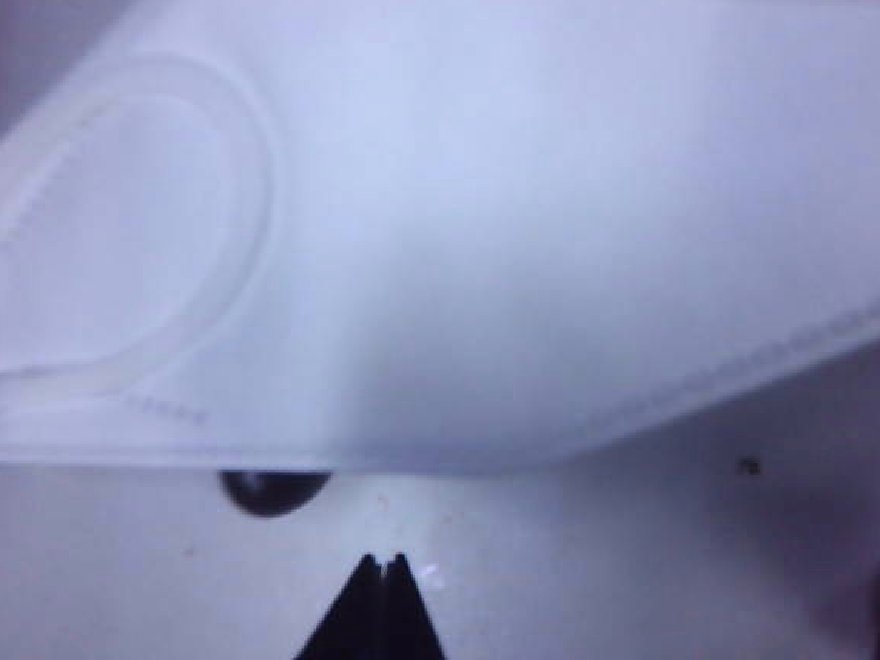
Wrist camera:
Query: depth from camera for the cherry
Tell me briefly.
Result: 110 mm or so.
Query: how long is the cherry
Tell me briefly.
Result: About 14 mm, I think.
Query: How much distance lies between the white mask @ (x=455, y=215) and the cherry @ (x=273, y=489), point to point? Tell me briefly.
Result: About 53 mm, straight-line.
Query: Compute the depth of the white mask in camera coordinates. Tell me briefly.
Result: That's 117 mm.
